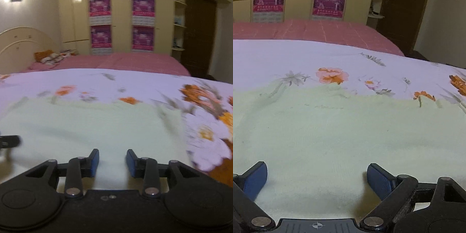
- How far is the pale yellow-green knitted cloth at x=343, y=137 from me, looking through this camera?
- 19.4 cm.
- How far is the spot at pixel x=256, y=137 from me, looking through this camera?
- 16.4 cm.
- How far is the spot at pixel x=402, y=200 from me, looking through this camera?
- 8.0 cm.
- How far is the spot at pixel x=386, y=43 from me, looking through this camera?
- 158.0 cm.
